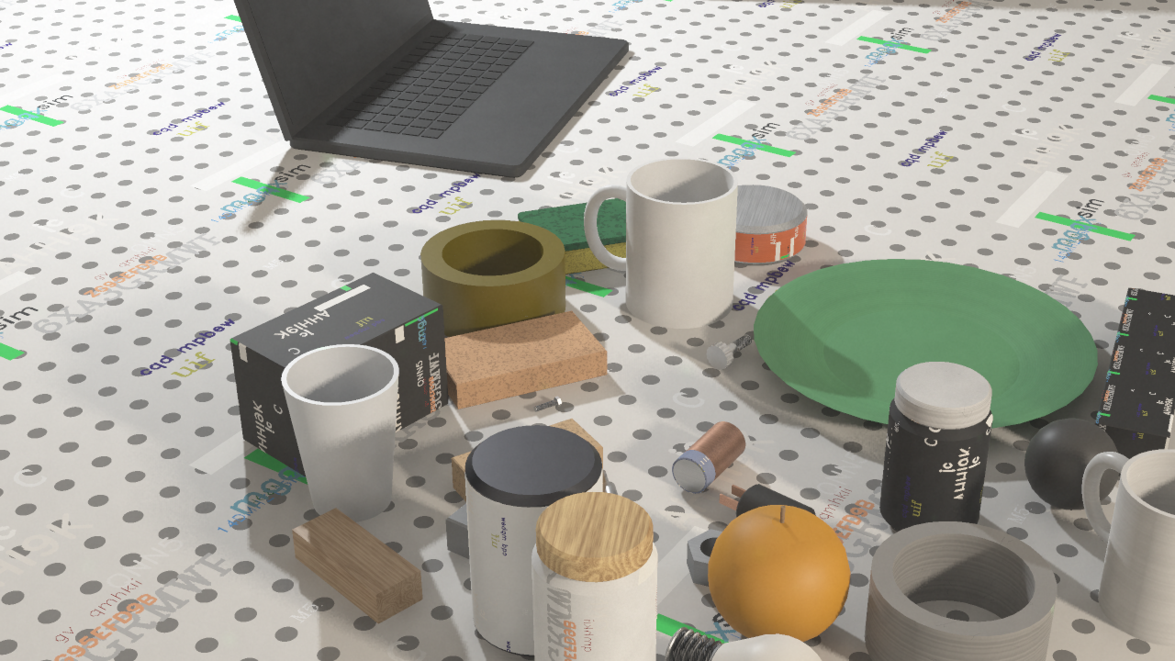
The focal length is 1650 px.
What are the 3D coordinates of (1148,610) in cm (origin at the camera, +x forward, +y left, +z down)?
(91.1, -31.0, 15.5)

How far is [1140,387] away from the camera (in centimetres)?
108.1

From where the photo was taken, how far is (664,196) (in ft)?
4.124

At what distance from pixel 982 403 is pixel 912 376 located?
45 mm

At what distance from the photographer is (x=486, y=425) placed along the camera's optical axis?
1.115 meters

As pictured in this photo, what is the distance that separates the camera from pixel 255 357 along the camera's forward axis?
1.049 metres

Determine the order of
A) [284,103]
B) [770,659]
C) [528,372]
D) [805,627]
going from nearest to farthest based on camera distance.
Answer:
[770,659] → [805,627] → [528,372] → [284,103]

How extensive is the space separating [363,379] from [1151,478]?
0.473m

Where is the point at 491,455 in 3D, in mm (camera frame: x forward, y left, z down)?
(890, 52, 68)

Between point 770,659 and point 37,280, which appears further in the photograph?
point 37,280

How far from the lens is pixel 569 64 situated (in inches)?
65.50

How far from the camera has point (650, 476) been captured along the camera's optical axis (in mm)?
1062

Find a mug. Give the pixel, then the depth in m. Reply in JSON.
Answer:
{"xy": [674, 240], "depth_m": 1.190}

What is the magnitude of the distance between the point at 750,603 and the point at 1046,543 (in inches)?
8.77

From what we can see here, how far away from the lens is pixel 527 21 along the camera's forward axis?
181.1 centimetres

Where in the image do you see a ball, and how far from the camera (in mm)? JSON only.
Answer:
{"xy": [1067, 462], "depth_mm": 995}

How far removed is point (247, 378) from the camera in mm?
1066

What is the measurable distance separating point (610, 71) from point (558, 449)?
84.5 cm

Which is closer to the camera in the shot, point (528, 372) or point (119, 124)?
point (528, 372)
